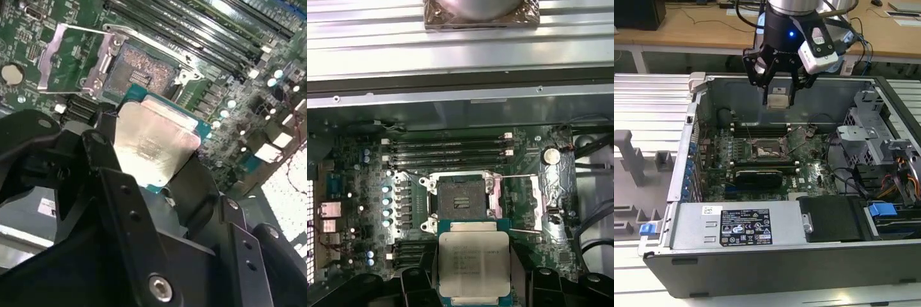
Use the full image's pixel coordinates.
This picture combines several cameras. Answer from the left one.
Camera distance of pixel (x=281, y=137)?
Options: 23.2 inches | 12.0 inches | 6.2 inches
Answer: 12.0 inches
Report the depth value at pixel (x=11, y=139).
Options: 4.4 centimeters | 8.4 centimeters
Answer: 8.4 centimeters
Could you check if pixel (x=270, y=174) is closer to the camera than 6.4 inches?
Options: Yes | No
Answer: No
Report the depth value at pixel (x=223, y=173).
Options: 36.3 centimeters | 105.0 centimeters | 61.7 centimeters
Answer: 36.3 centimeters
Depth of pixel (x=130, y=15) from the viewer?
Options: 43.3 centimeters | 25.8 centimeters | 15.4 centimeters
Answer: 25.8 centimeters
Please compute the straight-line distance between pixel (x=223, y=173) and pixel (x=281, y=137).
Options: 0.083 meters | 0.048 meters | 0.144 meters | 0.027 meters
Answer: 0.083 meters
